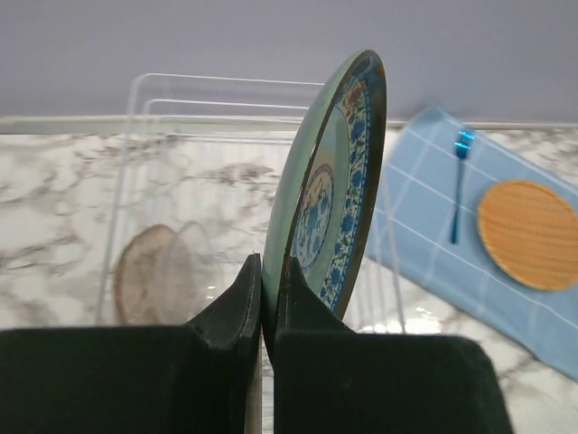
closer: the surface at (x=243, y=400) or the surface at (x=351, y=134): the surface at (x=243, y=400)
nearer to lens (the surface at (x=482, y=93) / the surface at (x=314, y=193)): the surface at (x=314, y=193)
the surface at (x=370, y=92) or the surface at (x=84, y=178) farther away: the surface at (x=84, y=178)
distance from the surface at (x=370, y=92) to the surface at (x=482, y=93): 19.2 in
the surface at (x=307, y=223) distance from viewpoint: 7.1 in
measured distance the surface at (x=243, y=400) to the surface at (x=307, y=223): 4.9 in
